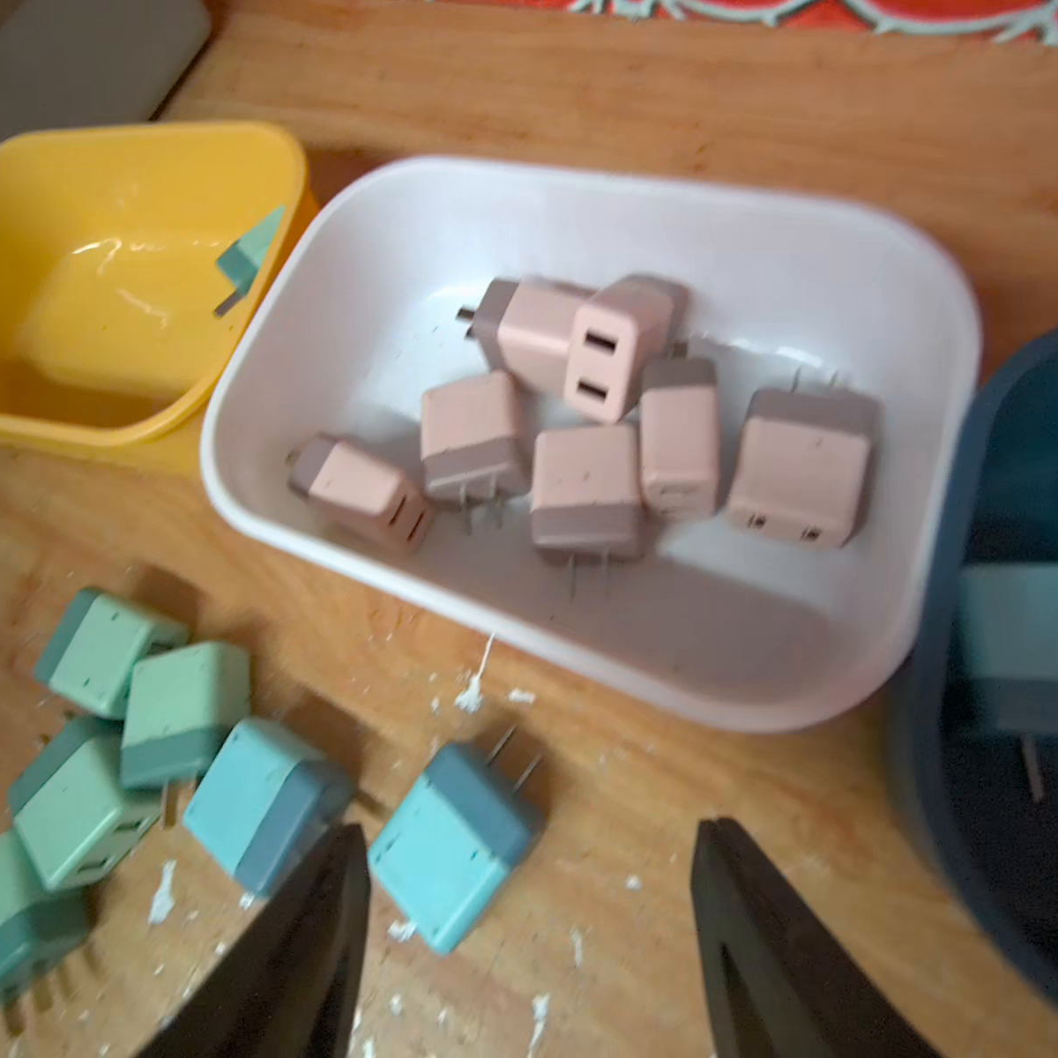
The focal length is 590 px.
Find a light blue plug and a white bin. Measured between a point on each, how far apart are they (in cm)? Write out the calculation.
Light blue plug: at (462, 831), depth ≈ 19.1 cm
White bin: at (756, 633), depth ≈ 21.4 cm
Offset in the image plane ≈ 11.7 cm
Depth offset = 21.4 − 19.1 = 2.3 cm
Straight-line distance = √(offset in the image plane² + depth offset²) = √(11.7² + 2.3²) = 11.9 cm
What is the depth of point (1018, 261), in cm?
24.2
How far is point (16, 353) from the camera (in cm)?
36.2
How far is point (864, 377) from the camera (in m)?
0.224
